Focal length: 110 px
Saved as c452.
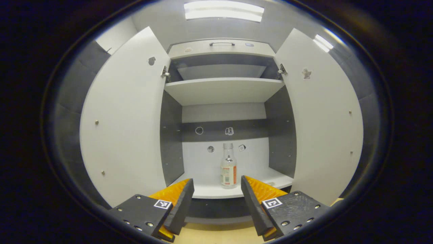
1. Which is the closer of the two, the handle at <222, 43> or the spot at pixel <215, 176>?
The handle at <222, 43>
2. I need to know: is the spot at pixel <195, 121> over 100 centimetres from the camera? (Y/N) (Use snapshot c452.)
N
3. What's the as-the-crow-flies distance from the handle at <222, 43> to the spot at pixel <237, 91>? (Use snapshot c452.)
Roughly 29.5 centimetres
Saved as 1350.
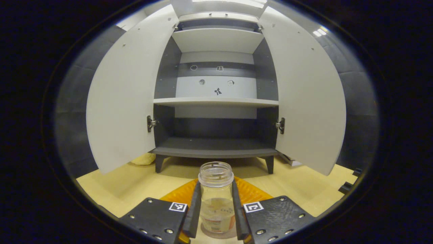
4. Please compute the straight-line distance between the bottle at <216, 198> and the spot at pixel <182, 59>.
Roughly 80.7 centimetres
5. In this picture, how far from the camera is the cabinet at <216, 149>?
Roughly 42.6 centimetres
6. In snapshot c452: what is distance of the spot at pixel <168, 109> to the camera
Roughly 43.9 centimetres
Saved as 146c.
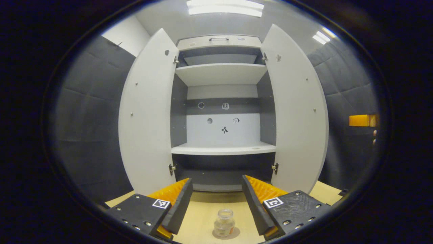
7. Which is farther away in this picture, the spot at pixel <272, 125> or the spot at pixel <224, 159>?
The spot at pixel <224, 159>
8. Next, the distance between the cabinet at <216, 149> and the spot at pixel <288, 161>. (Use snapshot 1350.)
Roughly 43.4 centimetres
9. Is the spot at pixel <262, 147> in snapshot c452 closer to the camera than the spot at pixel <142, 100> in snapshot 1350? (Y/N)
N
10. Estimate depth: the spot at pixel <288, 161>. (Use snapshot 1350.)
Roughly 48.1 centimetres
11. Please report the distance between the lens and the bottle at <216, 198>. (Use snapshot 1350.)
Roughly 9.3 centimetres
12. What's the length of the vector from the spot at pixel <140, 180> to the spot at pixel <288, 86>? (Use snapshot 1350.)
Roughly 69.7 centimetres
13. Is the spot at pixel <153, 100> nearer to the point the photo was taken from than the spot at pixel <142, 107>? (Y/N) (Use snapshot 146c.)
N
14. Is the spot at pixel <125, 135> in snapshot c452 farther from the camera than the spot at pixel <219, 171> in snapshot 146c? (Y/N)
N
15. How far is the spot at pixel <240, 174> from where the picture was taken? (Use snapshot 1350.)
Roughly 42.8 centimetres
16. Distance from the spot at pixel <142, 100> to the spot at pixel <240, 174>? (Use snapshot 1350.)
Roughly 50.4 centimetres
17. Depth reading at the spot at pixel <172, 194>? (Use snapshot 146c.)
Roughly 8.9 centimetres
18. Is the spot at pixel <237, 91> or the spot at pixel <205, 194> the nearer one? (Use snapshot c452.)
The spot at pixel <205, 194>
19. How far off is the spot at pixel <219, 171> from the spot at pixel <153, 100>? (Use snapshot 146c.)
Roughly 58.8 centimetres
